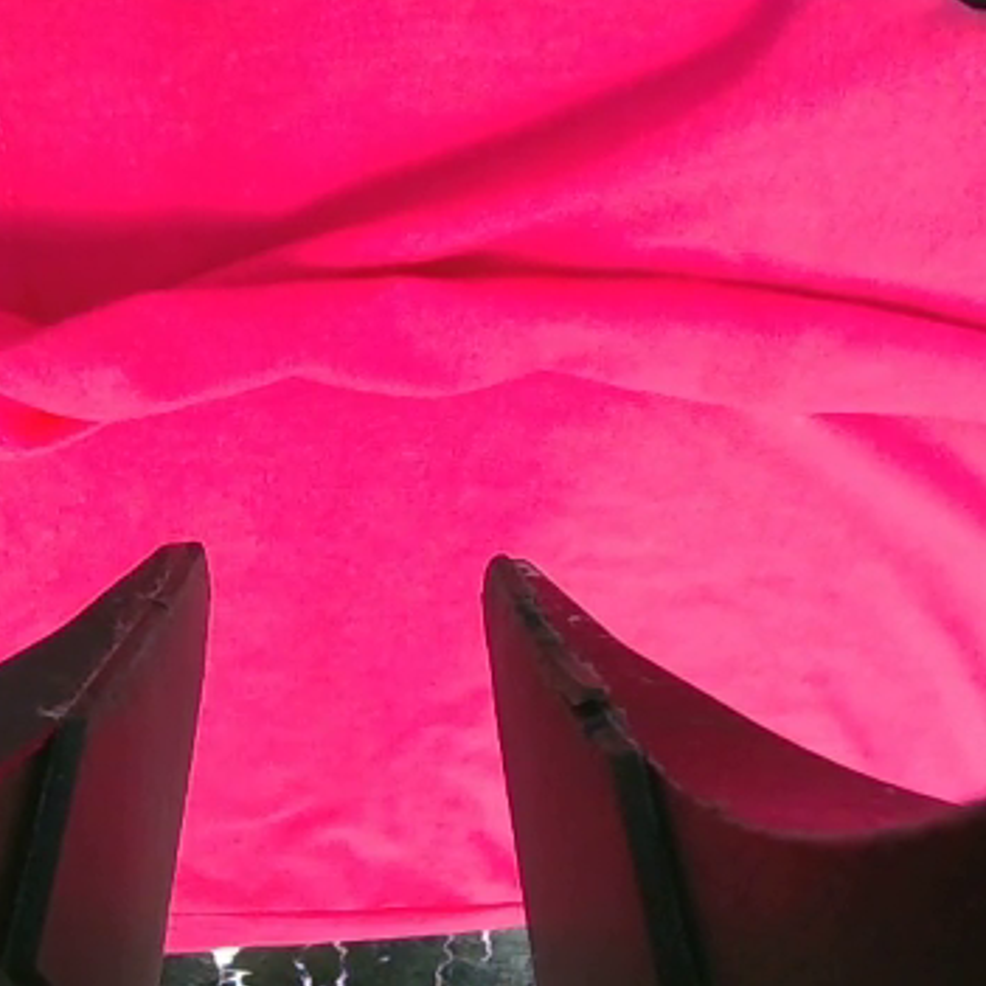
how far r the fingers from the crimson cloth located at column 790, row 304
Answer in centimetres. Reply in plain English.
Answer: My estimate: 15.5cm.
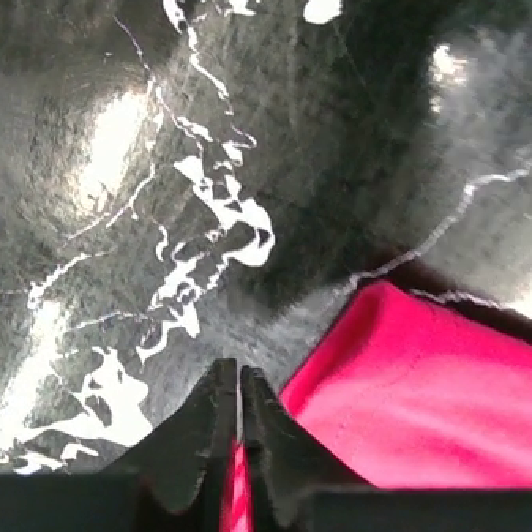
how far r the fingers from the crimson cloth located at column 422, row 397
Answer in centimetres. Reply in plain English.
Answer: My estimate: 4.6cm.
